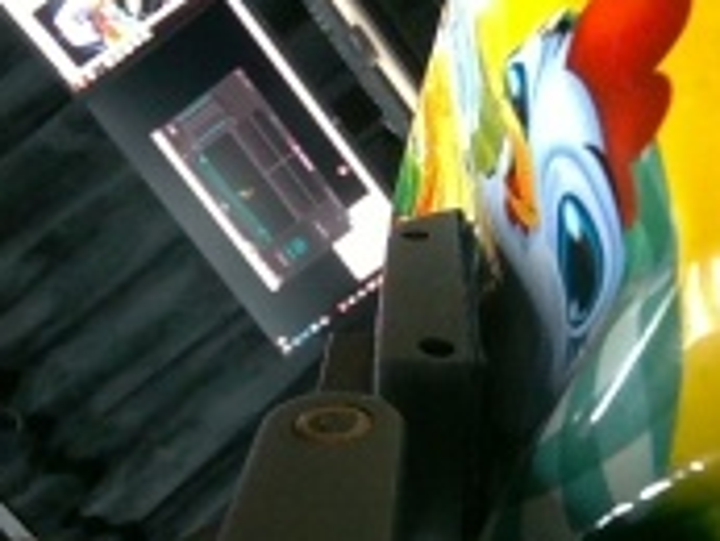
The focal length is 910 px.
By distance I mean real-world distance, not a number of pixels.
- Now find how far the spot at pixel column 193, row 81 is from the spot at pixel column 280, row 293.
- 0.50 m
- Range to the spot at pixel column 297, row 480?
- 0.07 m
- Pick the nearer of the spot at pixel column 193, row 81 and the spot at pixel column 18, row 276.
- the spot at pixel column 193, row 81
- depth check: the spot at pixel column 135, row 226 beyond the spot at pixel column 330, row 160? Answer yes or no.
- yes
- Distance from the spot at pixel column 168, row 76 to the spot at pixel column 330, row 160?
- 0.40 m
